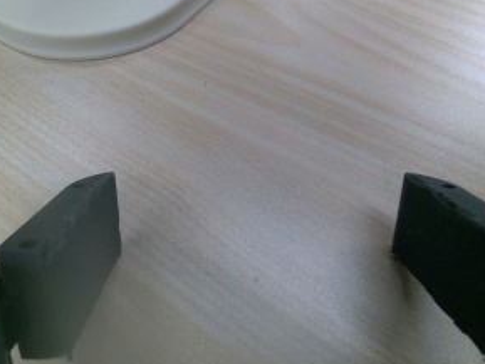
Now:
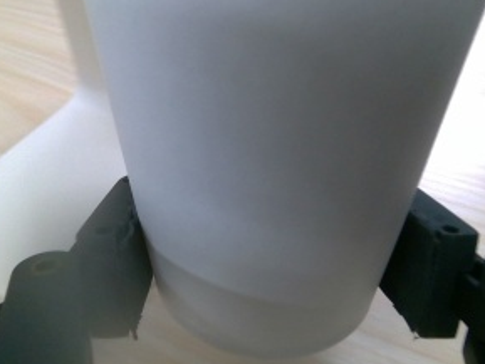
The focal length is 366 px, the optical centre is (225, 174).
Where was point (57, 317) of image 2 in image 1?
on the gripper
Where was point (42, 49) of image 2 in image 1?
out of view
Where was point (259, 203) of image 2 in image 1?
out of view
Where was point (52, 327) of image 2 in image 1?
on the gripper
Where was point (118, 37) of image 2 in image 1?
out of view
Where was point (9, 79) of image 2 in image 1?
out of view
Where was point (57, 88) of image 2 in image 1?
out of view
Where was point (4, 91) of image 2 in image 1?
out of view
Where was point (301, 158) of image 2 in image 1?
out of view
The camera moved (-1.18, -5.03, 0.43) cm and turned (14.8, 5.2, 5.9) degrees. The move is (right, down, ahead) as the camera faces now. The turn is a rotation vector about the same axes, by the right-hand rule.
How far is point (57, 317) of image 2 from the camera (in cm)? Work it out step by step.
Match in image 1: it moves with the camera, so can't triangulate
Depth ≈ 5.2 cm
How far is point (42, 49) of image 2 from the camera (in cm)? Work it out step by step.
Match in image 1: out of view, so can't triangulate
Depth ≈ 27.5 cm
